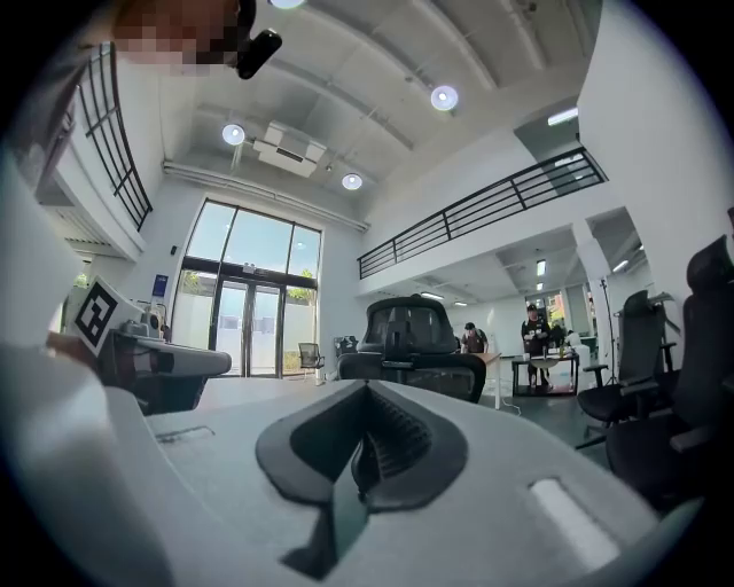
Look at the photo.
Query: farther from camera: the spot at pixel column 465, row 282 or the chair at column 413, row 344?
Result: The spot at pixel column 465, row 282 is farther.
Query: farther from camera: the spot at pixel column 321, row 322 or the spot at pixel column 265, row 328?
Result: The spot at pixel column 321, row 322 is farther.
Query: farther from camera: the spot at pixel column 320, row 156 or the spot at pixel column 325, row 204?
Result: The spot at pixel column 325, row 204 is farther.
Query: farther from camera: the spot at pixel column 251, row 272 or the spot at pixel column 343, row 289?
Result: The spot at pixel column 343, row 289 is farther.
